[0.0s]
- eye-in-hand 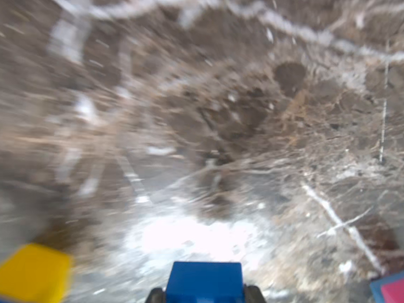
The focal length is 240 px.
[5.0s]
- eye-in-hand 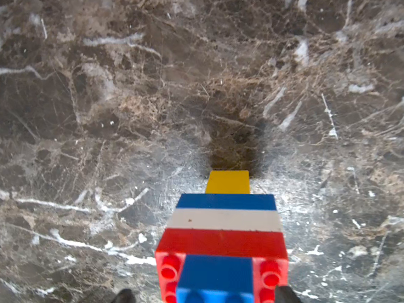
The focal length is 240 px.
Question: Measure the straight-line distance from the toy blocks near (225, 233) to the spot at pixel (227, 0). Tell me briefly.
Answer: My estimate is 0.139 m.

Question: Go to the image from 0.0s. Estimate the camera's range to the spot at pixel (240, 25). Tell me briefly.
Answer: 0.123 m, roughly.

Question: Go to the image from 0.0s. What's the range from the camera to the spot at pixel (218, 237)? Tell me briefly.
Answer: That's 0.151 m.

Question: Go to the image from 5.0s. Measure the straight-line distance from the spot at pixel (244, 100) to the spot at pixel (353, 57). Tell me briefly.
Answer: Estimated: 0.076 m.

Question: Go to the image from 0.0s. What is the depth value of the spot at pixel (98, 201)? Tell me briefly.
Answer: It's about 0.153 m away.

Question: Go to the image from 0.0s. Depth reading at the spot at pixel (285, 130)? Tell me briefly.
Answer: I'd say 0.133 m.

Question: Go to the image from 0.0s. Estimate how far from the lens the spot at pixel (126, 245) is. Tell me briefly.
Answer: The camera is 0.158 m from the spot at pixel (126, 245).

